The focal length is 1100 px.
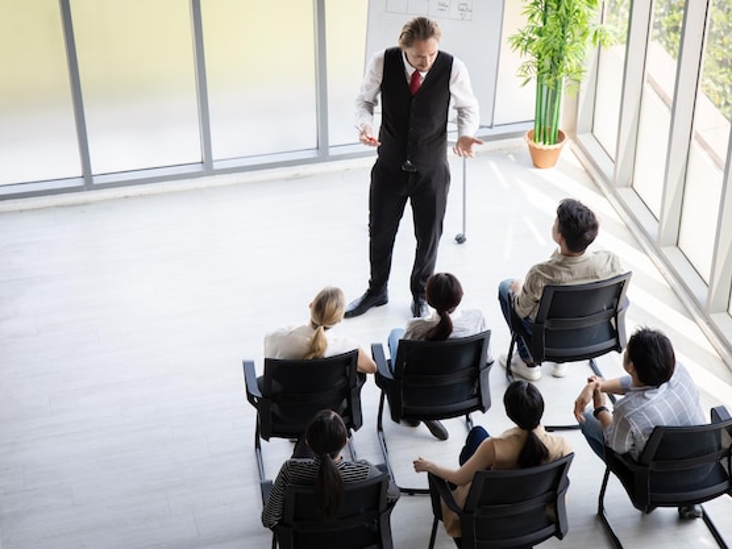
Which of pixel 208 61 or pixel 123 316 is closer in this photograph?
pixel 123 316

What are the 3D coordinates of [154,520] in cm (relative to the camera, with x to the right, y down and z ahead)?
(-101, 118, 528)

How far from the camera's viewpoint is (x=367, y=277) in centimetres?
729

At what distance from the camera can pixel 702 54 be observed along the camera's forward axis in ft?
22.6

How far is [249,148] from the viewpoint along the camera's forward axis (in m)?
8.67

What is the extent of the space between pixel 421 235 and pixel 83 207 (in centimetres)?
290

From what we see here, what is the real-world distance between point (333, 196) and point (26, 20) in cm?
251

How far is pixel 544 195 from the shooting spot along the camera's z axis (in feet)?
27.0

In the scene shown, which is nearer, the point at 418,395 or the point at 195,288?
the point at 418,395

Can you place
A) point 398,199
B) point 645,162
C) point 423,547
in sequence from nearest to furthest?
point 423,547
point 398,199
point 645,162

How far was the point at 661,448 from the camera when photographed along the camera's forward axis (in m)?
4.63

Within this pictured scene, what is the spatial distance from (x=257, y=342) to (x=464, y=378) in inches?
68.4

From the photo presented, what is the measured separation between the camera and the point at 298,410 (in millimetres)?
5137

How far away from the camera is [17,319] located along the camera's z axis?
687 cm

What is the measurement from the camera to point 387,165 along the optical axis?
645cm

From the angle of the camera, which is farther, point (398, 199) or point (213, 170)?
point (213, 170)

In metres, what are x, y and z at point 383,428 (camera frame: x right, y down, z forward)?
(0.09, 0.82, 5.87)

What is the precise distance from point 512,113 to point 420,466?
4.98m

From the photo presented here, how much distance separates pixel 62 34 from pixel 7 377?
2734mm

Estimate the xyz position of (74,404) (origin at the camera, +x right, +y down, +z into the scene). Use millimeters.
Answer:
(-1615, 722, 6105)

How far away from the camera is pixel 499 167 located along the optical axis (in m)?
8.65

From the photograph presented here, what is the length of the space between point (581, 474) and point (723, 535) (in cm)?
73

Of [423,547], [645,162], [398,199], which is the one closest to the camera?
[423,547]
